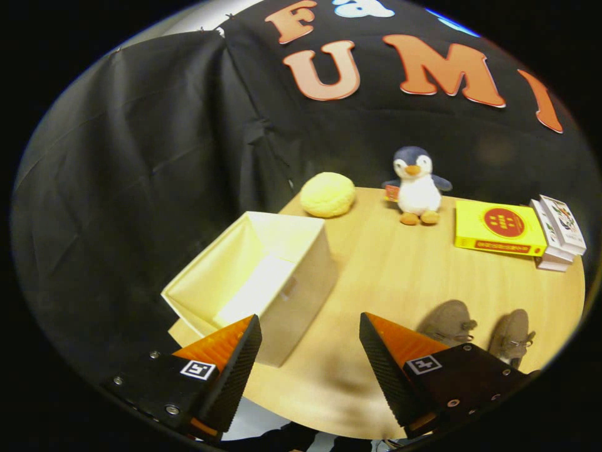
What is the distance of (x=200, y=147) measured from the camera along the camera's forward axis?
2.284 feet

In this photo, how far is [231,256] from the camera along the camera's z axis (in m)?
0.411

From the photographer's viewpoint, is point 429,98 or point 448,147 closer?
point 429,98

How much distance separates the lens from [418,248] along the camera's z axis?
0.424m

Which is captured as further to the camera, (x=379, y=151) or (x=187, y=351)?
(x=379, y=151)

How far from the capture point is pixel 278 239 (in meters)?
0.433

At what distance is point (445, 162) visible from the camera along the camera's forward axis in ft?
1.813

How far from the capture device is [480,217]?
1.228 ft

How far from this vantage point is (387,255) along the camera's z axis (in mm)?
441

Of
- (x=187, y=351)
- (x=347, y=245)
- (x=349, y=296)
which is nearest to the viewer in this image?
(x=187, y=351)

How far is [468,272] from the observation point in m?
0.323

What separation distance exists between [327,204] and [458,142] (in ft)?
1.679

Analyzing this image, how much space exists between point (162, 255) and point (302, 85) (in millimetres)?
919

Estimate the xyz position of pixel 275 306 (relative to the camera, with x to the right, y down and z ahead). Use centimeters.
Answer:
(-3.3, 11.7, 24.4)

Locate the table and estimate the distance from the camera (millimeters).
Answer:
[400, 276], 384 millimeters

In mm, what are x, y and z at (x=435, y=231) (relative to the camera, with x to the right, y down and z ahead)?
(344, 12, 448)

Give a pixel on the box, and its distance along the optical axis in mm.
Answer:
[255, 276], 458 mm

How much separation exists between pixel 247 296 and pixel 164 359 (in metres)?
0.377

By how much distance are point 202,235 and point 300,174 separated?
588 mm
